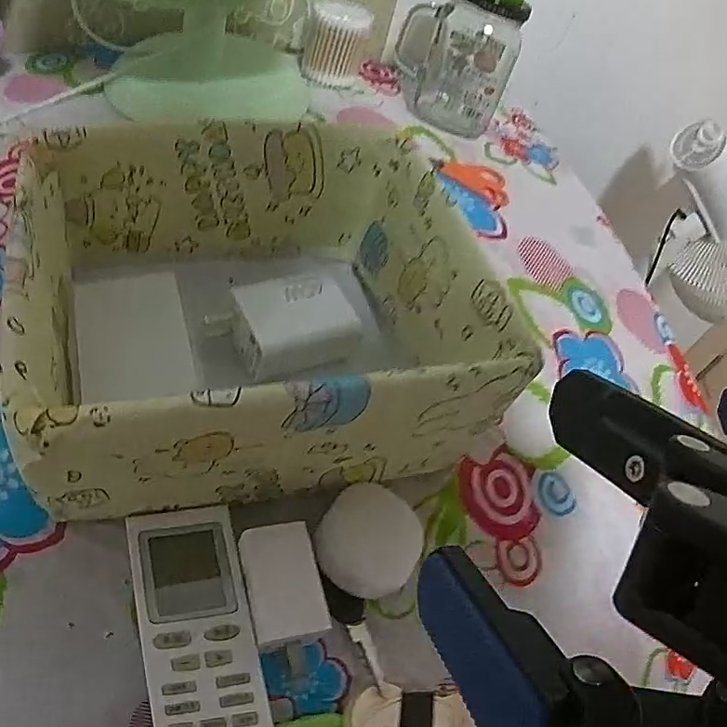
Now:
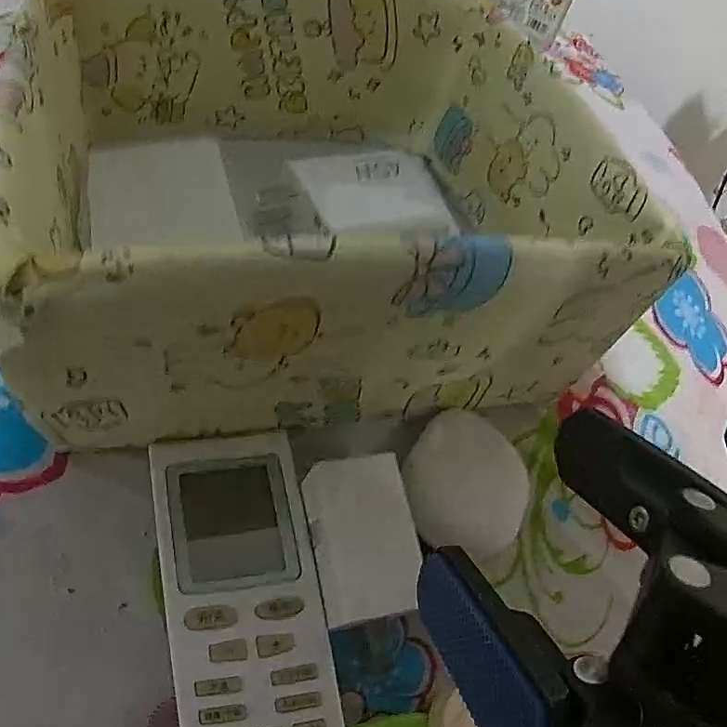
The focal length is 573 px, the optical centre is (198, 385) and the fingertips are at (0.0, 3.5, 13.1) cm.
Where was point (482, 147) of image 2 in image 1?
[395, 260]
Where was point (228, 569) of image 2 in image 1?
[185, 605]
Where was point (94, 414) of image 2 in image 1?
[86, 498]
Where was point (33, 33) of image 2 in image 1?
[29, 204]
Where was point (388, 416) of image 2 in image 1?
[306, 490]
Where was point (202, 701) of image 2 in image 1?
[167, 699]
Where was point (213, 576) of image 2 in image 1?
[174, 610]
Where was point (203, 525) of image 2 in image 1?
[166, 575]
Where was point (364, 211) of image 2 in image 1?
[289, 329]
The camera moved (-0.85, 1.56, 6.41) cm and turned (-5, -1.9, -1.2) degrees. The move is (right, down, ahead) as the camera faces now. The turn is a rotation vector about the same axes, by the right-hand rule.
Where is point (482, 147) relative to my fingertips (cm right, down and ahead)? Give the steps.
Match in image 1: (395, 260)
Lens distortion: too large to triangulate
Depth ≈ 21.0 cm
Right of the camera ≈ 12.3 cm
Down from the camera ≈ -10.3 cm
From the fingertips = (right, down, depth) - fingertips = (12.3, -10.3, 21.0) - (0.0, 3.5, 13.1) = (12.3, -13.8, 7.9) cm
Is that point where the fingertips would close? no
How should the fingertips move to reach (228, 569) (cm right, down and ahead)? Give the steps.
Match in image 1: (185, 605)
Lens distortion: too large to triangulate
Depth ≈ 15.4 cm
Right of the camera ≈ 0.8 cm
Down from the camera ≈ 5.1 cm
From the fingertips = (right, down, depth) - fingertips = (0.8, 5.1, 15.4) - (0.0, 3.5, 13.1) = (0.8, 1.6, 2.3) cm
Is that point where the fingertips would close? no
